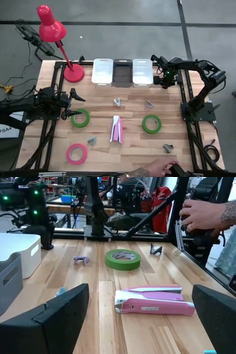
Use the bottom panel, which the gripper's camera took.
the stapler @ [154, 301] to the spot at pixel [38, 249] straight line: 36.7 cm.
the spot at pixel [184, 277] to the spot at pixel [86, 336] straight line: 34.5 cm.
the spot at pixel [196, 333] to the spot at pixel [3, 192] straight line: 61.2 cm.
the spot at pixel [94, 289] to the spot at pixel [10, 296] straight line: 17.4 cm.
